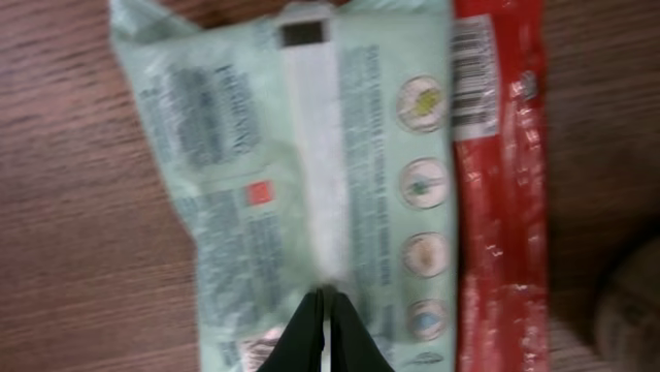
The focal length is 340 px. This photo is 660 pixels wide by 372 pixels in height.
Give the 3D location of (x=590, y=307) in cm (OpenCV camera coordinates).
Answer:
(9.6, 4.4, 12.0)

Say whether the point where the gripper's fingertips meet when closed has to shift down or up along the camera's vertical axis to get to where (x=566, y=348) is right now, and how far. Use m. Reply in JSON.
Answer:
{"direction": "down", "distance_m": 0.027}

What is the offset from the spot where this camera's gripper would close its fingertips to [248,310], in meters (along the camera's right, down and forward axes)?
(-0.023, 0.002, 0.003)

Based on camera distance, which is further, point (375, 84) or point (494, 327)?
point (494, 327)

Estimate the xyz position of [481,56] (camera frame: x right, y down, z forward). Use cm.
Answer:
(4.0, -3.3, 8.6)

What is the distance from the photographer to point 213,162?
0.295ft

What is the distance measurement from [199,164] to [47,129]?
5.5cm

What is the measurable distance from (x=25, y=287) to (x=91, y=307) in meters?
0.023

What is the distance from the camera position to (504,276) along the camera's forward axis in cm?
10.0

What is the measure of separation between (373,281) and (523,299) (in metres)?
0.049

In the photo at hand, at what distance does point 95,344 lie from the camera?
0.124 m

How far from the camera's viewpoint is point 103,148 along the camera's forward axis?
105 mm

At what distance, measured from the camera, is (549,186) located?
4.25 inches

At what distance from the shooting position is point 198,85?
8.5cm

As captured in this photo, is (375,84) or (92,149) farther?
(92,149)

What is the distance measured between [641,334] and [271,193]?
11.4cm

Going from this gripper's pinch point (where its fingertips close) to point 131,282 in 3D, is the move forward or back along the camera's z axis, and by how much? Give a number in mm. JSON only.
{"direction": "forward", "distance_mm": 22}

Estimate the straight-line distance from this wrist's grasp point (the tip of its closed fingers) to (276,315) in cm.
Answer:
1.5

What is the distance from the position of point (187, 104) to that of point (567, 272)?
5.30 inches

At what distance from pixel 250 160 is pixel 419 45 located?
0.167 ft

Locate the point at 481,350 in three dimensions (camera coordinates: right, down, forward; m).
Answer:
(0.049, 0.052, 0.105)

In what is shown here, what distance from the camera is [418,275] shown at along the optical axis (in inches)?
3.70

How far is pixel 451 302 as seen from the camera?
0.319 feet

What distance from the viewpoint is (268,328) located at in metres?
0.098
